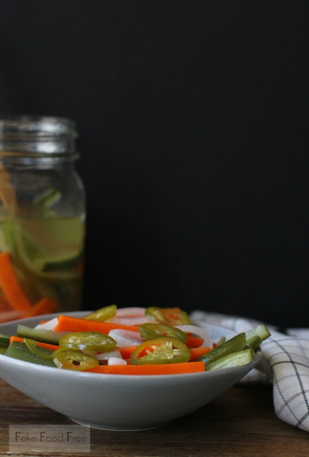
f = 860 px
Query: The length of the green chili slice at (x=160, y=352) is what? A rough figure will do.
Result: 4cm
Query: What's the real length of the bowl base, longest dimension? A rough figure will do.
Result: 6cm
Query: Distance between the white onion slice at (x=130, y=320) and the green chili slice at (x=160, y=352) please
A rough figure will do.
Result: 8cm
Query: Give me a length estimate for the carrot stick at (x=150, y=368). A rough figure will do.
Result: 7cm
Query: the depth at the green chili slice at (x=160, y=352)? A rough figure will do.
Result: 52cm
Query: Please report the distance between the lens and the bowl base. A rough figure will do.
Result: 54cm
